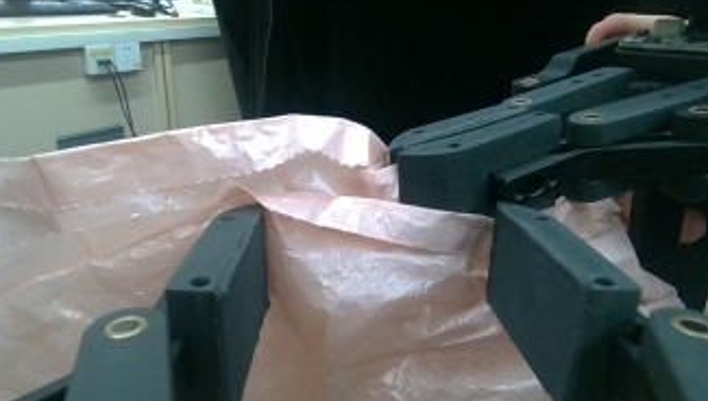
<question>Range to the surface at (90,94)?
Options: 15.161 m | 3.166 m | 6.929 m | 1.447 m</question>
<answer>1.447 m</answer>
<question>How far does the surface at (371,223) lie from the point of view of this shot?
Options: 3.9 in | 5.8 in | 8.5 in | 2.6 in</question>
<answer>3.9 in</answer>
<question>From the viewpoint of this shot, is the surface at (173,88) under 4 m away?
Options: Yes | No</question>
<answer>Yes</answer>
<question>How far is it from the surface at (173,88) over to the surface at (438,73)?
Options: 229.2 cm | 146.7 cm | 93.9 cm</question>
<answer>93.9 cm</answer>
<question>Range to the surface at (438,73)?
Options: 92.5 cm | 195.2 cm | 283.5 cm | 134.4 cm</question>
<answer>134.4 cm</answer>
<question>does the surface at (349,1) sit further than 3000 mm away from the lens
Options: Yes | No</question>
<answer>No</answer>
